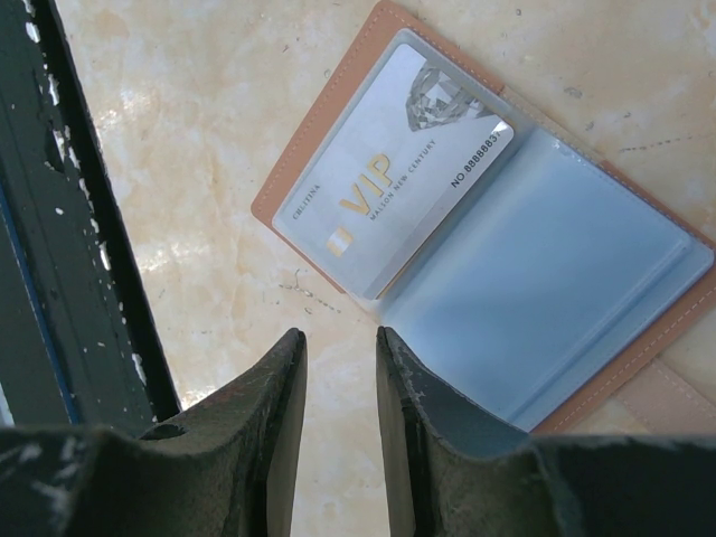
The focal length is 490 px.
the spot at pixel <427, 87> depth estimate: 176 millimeters
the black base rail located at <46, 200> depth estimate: 269 millimeters
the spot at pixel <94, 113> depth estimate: 249 millimeters
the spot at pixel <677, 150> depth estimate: 161 millimeters
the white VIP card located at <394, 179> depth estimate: 186 millimeters
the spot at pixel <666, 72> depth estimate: 159 millimeters
